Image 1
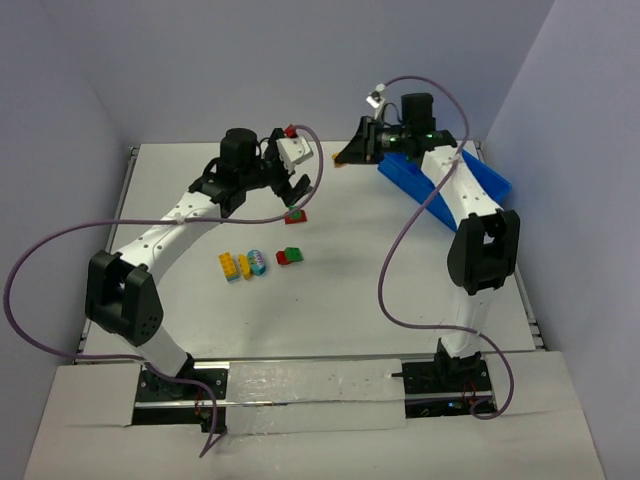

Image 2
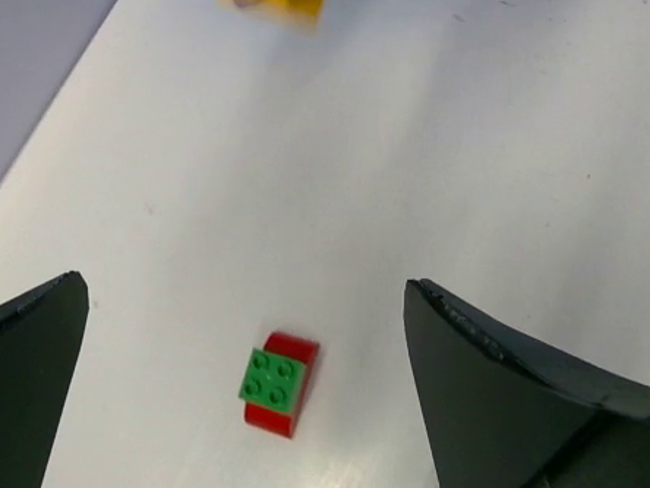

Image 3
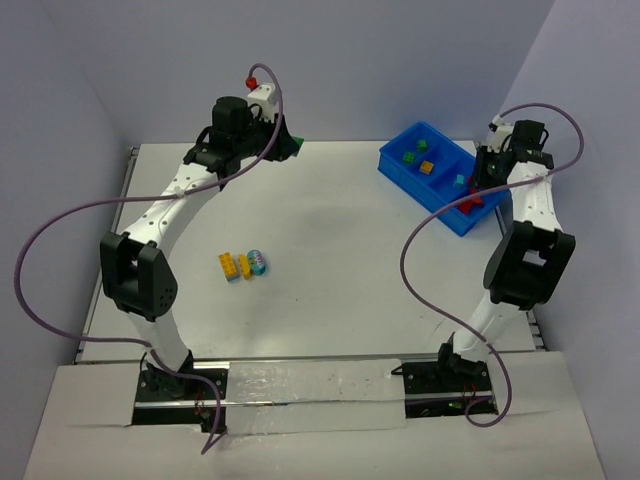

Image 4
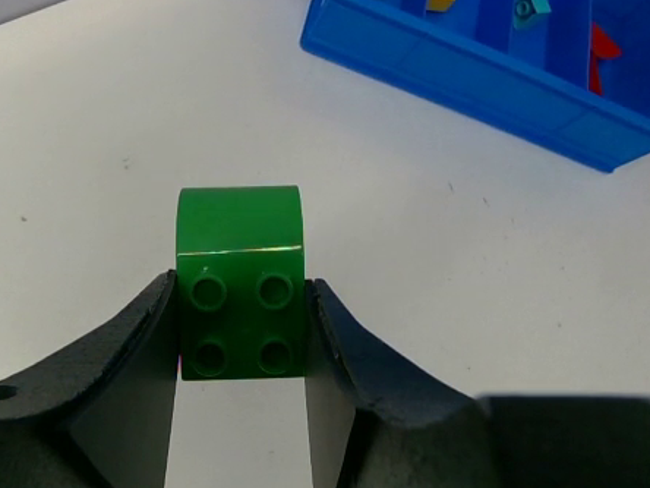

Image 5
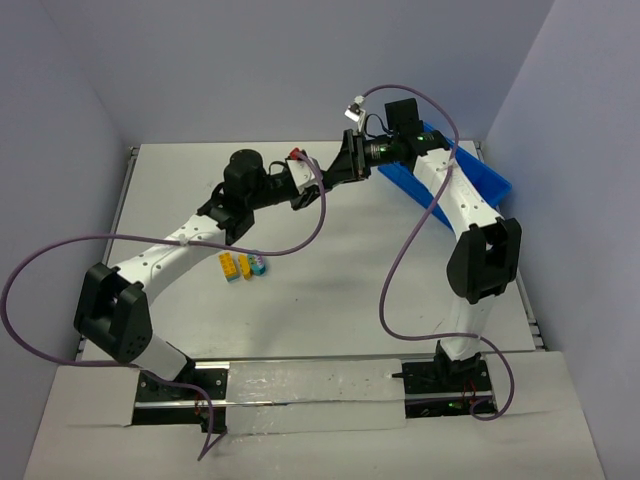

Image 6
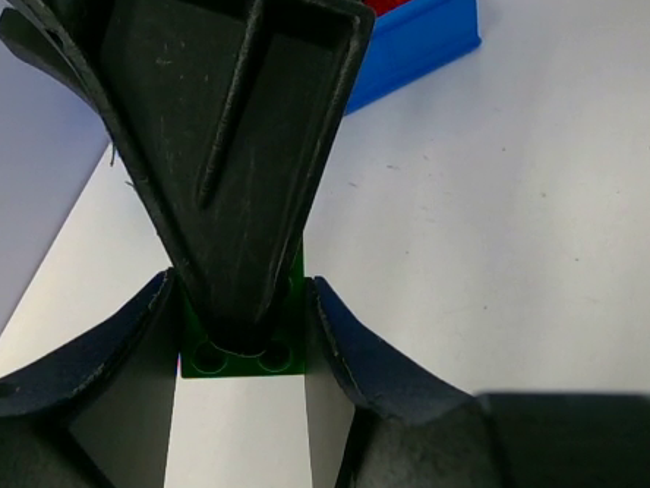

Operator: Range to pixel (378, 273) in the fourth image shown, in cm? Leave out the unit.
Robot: 46.9
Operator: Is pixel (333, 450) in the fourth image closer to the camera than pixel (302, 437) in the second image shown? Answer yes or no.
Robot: Yes
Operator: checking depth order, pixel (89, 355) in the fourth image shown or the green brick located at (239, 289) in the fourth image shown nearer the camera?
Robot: pixel (89, 355) in the fourth image shown
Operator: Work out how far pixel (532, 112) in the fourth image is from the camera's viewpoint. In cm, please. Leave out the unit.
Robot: 52.2
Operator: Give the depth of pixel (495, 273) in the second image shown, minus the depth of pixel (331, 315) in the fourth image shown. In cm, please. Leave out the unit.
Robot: 26.9
